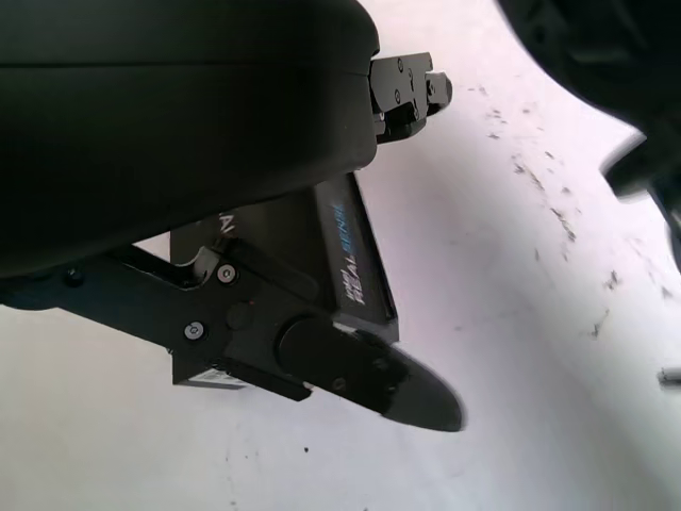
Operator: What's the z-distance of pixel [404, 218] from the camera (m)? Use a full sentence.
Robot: Pixel [404, 218] is at a depth of 0.251 metres.
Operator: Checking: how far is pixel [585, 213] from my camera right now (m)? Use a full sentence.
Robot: Pixel [585, 213] has a depth from the camera of 0.241 metres.
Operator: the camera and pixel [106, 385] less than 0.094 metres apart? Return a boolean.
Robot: false
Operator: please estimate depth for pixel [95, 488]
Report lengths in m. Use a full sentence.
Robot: Looking through the camera, pixel [95, 488] is about 0.212 metres away.
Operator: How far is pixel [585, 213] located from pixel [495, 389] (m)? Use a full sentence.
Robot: The vector from pixel [585, 213] to pixel [495, 389] has a length of 0.116 metres.
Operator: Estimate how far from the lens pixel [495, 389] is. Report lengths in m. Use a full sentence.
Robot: The depth of pixel [495, 389] is 0.211 metres.
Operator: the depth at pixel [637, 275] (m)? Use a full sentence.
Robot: Pixel [637, 275] has a depth from the camera of 0.225 metres.
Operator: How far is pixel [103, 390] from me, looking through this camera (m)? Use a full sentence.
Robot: Pixel [103, 390] has a depth from the camera of 0.230 metres.
